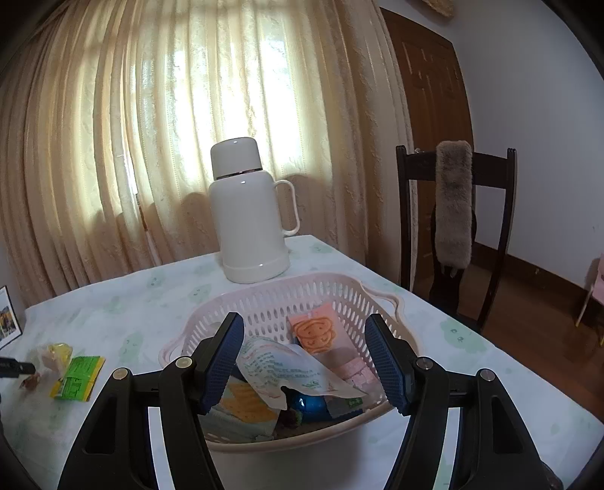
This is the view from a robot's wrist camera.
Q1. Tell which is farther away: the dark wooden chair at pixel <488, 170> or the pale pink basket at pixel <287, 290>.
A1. the dark wooden chair

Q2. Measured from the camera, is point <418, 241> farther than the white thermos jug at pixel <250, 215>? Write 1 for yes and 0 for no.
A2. 1

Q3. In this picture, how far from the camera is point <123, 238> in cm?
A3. 74.3 cm

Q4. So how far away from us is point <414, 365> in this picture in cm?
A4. 7.2 cm

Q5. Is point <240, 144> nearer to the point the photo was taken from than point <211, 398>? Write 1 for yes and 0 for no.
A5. 0

